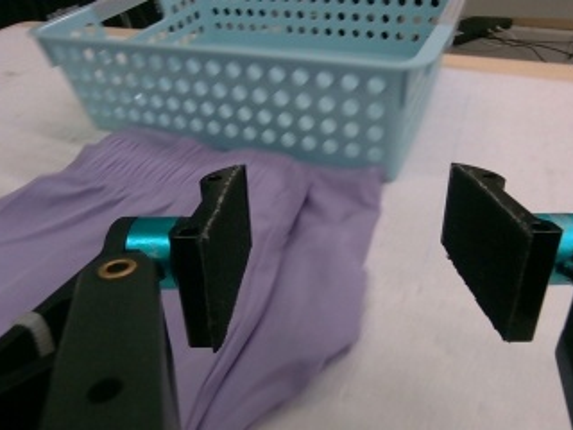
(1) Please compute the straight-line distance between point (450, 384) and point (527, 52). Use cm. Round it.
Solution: About 212 centimetres.
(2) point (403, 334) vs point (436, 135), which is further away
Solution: Point (436, 135) is the more distant one.
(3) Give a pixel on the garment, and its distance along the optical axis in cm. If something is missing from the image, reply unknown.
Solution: (77, 223), 25 centimetres
